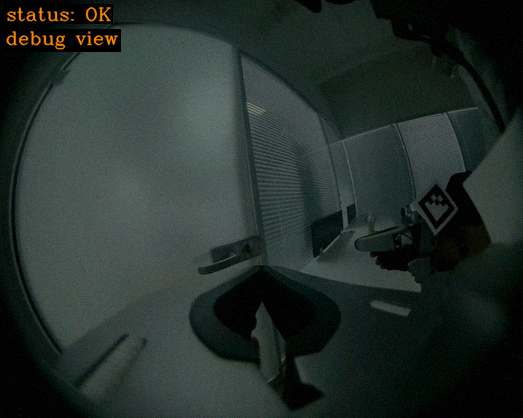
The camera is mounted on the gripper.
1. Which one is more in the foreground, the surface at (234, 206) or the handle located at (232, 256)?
Going with the handle located at (232, 256).
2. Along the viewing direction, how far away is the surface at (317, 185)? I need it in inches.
37.2 inches, roughly.
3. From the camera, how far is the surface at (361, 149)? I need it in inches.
The surface at (361, 149) sits about 70.2 inches away.
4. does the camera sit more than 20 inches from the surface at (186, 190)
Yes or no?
No.
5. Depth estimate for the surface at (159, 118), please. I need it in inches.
11.2 inches, roughly.
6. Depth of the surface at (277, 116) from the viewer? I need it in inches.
Around 28.0 inches.
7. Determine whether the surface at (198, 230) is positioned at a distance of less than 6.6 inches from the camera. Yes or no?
No.
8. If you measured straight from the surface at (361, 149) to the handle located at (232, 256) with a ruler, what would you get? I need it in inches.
roughly 106.8 inches
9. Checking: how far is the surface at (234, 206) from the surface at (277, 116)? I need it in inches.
The distance is about 27.2 inches.
